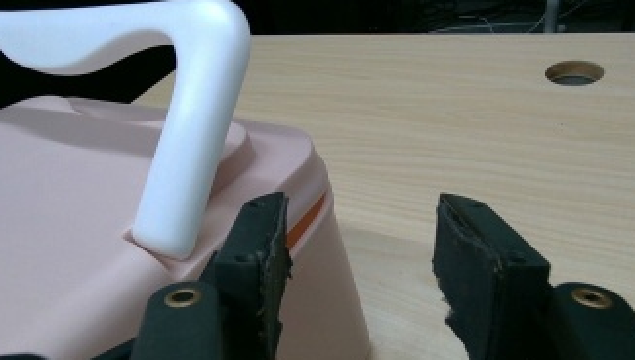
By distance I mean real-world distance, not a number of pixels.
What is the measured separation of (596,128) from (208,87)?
0.337m

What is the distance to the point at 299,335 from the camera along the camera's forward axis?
16.9 centimetres

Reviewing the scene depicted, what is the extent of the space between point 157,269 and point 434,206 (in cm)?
25.5

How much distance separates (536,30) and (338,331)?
1.907 metres

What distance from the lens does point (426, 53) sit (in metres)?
0.509

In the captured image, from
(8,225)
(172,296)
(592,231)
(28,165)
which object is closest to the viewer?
(172,296)

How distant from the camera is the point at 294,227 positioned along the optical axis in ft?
0.489

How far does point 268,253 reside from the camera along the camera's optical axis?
7.5cm

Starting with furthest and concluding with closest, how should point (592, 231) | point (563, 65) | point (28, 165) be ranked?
point (563, 65)
point (592, 231)
point (28, 165)

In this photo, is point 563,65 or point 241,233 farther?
point 563,65

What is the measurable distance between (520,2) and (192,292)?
227.9 cm

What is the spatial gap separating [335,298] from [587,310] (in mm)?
134

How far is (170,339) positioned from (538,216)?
0.291 meters

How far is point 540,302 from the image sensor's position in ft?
0.230

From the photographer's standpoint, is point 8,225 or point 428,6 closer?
point 8,225

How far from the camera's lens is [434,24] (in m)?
2.030

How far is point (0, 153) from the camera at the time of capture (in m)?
0.187

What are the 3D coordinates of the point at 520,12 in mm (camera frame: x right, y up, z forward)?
(903, 741, 1893)

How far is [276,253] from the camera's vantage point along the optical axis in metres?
0.081

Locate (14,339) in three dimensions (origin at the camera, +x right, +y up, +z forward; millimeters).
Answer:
(-58, -30, 80)

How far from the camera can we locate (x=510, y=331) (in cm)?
7.2

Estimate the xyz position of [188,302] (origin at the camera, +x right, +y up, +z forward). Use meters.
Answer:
(-0.020, -0.019, 0.065)
